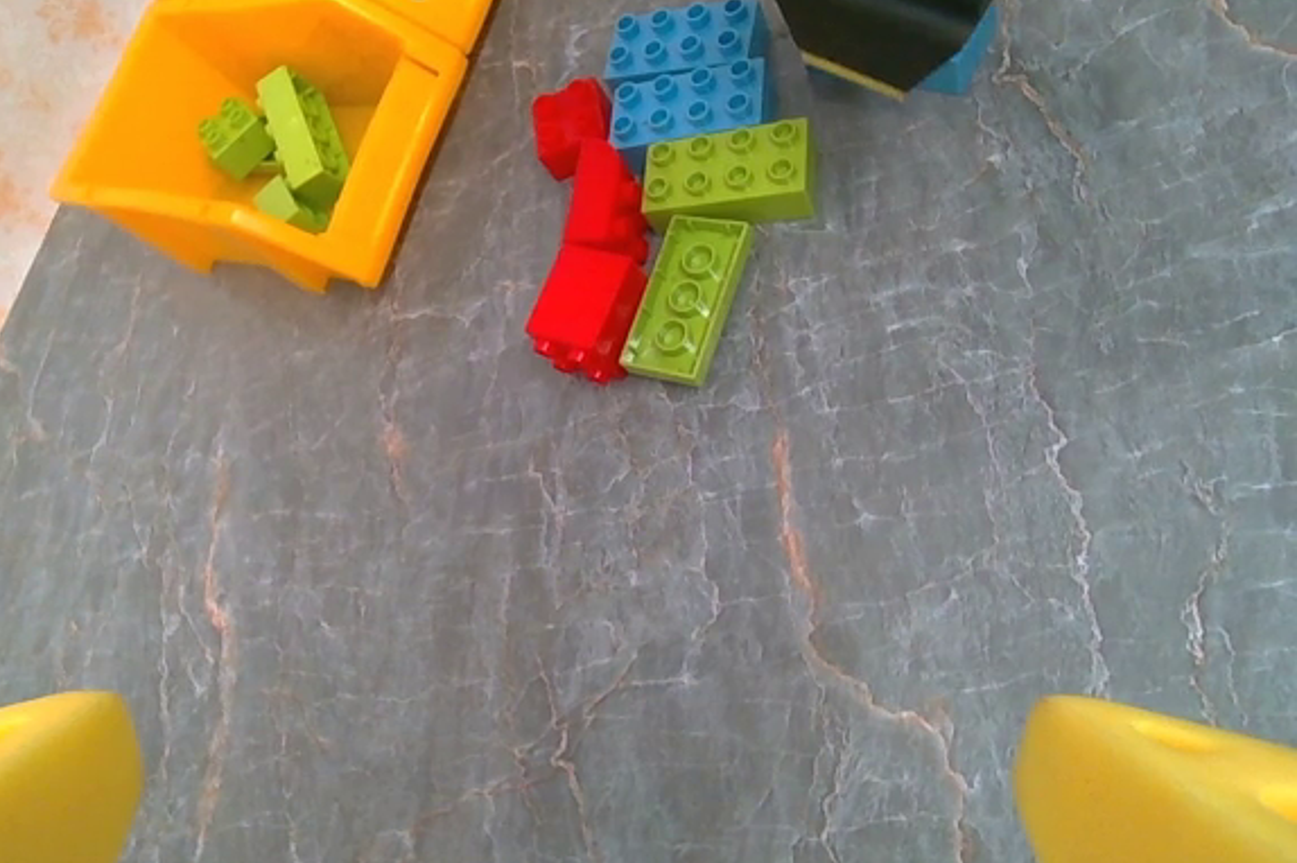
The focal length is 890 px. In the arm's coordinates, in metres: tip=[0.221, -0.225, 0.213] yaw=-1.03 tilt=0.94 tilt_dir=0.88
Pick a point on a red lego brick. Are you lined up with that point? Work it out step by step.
Red lego brick: at (581, 319)
Going straight down, the gripper lands at: (865, 774)
Offset right in the image: about -0.075 m
Offset up in the image: about 0.155 m
Image right, in the arm's axes = (cos(yaw), sin(yaw)) = (cos(-1.03), sin(-1.03)) = (0.515, -0.857)
Image up, in the arm's axes = (-sin(yaw), cos(yaw)) = (0.857, 0.515)
Move = offset right * image right + offset up * image up = -0.075 * (0.515, -0.857) + 0.155 * (0.857, 0.515) = (0.094, 0.144) m
Goal = tip + move = (0.221, -0.225) + (0.094, 0.144) = (0.315, -0.081) m
Distance to move = sqrt(0.094^2 + 0.144^2) = 0.172 m
Lined up (within 0.02 m)? 0.172 >= 0.02, so no
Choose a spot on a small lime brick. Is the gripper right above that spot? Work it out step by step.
Small lime brick: at (751, 172)
Going straight down, the gripper lands at: (865, 774)
Offset right in the image: about -0.010 m
Offset up in the image: about 0.205 m
Image right, in the arm's axes = (cos(yaw), sin(yaw)) = (cos(-1.03), sin(-1.03)) = (0.515, -0.857)
Image up, in the arm's axes = (-sin(yaw), cos(yaw)) = (0.857, 0.515)
Move = offset right * image right + offset up * image up = -0.010 * (0.515, -0.857) + 0.205 * (0.857, 0.515) = (0.171, 0.114) m
Goal = tip + move = (0.221, -0.225) + (0.171, 0.114) = (0.392, -0.111) m
Distance to move = sqrt(0.171^2 + 0.114^2) = 0.206 m
Lined up (within 0.02 m)? 0.206 >= 0.02, so no
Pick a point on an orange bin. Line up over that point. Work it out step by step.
Orange bin: at (389, 77)
Going straight down, the gripper lands at: (865, 774)
Offset right in the image: about -0.178 m
Offset up in the image: about 0.317 m
Image right, in the arm's axes = (cos(yaw), sin(yaw)) = (cos(-1.03), sin(-1.03)) = (0.515, -0.857)
Image up, in the arm's axes = (-sin(yaw), cos(yaw)) = (0.857, 0.515)
Move = offset right * image right + offset up * image up = -0.178 * (0.515, -0.857) + 0.317 * (0.857, 0.515) = (0.180, 0.316) m
Goal = tip + move = (0.221, -0.225) + (0.180, 0.316) = (0.401, 0.091) m
Distance to move = sqrt(0.180^2 + 0.316^2) = 0.364 m
Lined up before the move (within 0.02 m)? 0.364 >= 0.02, so no
